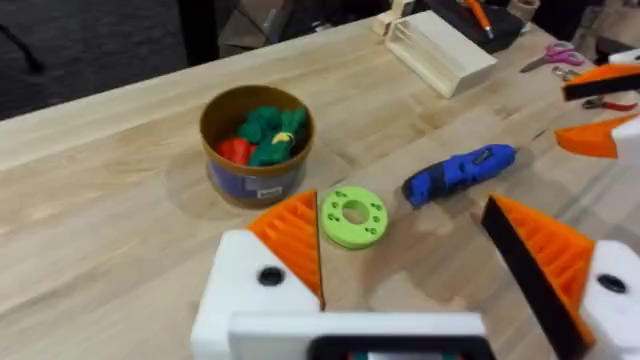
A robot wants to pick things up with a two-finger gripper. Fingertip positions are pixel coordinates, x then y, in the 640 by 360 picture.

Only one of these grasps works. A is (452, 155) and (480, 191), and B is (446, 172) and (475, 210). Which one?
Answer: A

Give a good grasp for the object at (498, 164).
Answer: [[443, 156], [475, 194]]

